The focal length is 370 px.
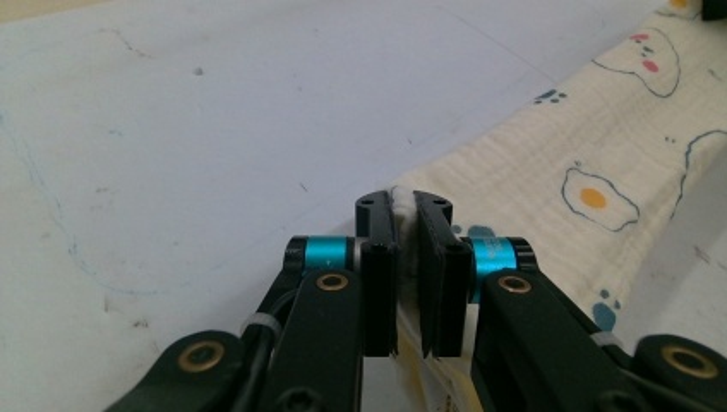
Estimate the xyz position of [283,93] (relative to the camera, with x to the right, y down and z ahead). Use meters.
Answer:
(-0.046, -0.064, 0.212)

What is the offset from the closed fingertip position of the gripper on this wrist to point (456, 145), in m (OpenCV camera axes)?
(0.042, -0.041, 0.094)

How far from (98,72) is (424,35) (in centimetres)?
20.6

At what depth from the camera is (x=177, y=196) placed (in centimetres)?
16.5

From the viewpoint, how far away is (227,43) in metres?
0.231

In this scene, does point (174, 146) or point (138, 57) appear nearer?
point (174, 146)

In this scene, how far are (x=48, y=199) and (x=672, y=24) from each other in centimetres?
33.3

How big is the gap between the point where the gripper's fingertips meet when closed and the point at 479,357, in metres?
0.047

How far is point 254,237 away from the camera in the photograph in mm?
158

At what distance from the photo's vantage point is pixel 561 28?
0.304m

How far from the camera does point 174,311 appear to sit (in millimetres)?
137

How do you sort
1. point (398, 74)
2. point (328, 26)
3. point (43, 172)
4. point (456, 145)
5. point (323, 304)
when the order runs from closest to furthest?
1. point (323, 304)
2. point (43, 172)
3. point (456, 145)
4. point (398, 74)
5. point (328, 26)

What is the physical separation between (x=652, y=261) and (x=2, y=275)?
0.908 ft

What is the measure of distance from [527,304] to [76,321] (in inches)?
5.81

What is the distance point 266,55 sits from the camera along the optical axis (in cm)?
23.0

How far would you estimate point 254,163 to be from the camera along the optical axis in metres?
0.181

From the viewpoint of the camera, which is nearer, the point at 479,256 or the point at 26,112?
the point at 479,256

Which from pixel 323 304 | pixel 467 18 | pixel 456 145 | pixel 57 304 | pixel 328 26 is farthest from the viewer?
pixel 467 18

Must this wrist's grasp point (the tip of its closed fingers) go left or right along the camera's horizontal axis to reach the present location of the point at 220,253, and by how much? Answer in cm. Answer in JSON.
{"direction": "left", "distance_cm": 6.8}

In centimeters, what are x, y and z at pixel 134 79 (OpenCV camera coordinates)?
(-12.6, -6.9, 20.2)

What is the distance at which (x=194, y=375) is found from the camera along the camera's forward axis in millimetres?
52

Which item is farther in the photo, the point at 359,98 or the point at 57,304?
the point at 359,98

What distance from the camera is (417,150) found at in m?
0.201

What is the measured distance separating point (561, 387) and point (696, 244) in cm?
20.3

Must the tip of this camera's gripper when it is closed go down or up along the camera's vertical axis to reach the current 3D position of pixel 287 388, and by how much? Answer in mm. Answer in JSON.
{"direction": "down", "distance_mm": 16}

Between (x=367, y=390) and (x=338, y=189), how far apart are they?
0.089m

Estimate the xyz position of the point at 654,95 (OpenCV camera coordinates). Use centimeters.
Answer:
(14.5, -5.5, 18.4)
